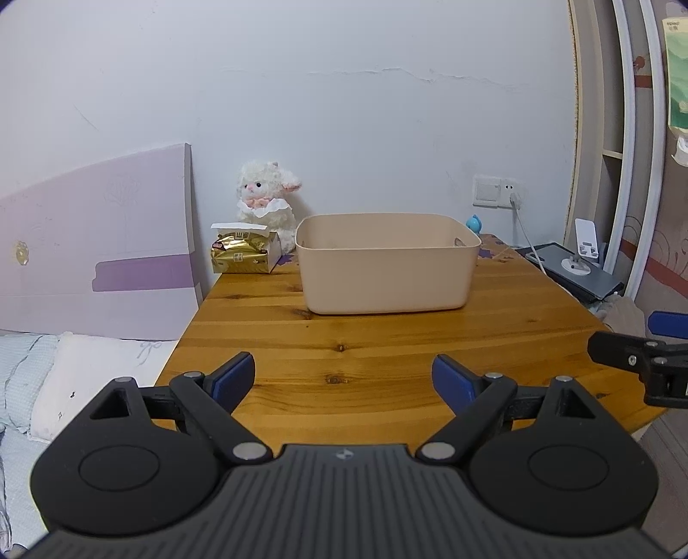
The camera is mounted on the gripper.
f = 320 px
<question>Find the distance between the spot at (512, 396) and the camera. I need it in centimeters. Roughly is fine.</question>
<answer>8</answer>
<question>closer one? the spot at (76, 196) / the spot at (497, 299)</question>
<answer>spot at (497, 299)</answer>
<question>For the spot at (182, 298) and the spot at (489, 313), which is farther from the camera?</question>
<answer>spot at (182, 298)</answer>
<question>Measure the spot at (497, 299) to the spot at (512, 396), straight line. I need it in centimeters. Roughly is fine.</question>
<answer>53</answer>
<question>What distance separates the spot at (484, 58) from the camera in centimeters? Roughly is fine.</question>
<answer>69</answer>
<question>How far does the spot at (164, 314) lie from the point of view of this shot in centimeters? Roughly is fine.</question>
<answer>83</answer>
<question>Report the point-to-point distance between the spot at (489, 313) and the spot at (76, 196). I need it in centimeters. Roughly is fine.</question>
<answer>113</answer>
